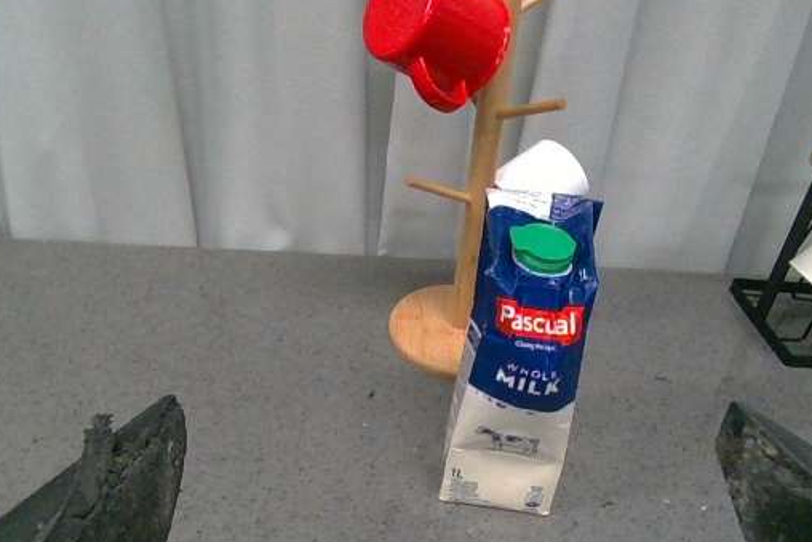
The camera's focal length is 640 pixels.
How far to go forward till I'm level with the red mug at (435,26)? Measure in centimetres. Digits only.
33

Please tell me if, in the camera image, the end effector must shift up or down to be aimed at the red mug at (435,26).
up

